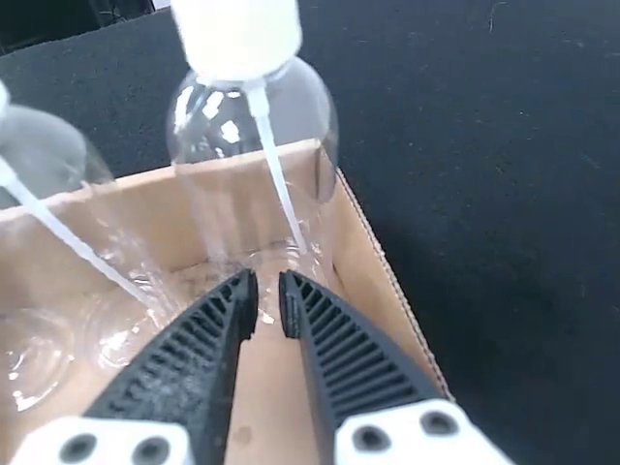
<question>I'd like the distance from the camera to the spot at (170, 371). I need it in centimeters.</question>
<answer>It's 9.1cm away.</answer>
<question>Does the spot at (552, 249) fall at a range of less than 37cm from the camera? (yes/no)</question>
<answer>Yes</answer>
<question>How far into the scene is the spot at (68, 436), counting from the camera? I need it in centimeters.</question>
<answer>Roughly 7.3cm from the viewpoint.</answer>
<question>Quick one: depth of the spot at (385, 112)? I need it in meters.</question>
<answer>Maybe 0.216m.</answer>
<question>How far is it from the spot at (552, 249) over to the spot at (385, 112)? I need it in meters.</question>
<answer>Around 0.097m, point to point.</answer>
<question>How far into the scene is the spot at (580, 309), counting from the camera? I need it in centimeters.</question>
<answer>The depth is 15.8cm.</answer>
